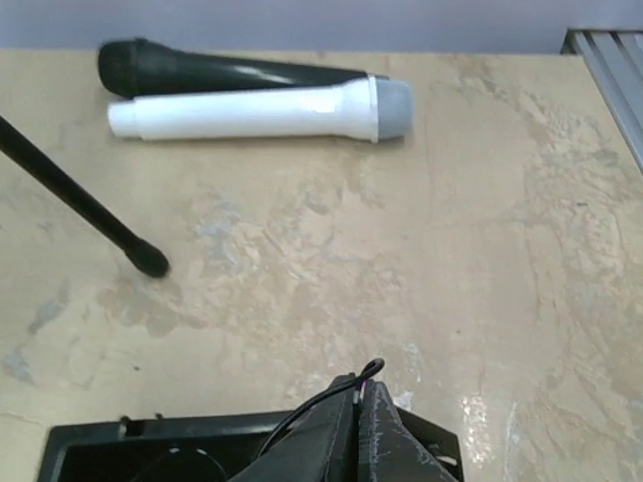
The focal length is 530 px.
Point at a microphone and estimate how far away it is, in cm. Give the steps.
Pixel: (370, 108)
Edge pixels: (108, 108), (412, 108)
Span in pixels = 412 - 108 = 304 px
Physical span ≈ 23.4 cm
Depth = focal length × physical span / span in pixels = 530 × 23.4 / 304 = 40.8 cm
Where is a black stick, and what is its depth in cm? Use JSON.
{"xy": [15, 138], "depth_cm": 26.1}
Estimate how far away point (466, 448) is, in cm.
30.1
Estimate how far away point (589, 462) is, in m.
0.30
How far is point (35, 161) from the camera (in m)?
0.27
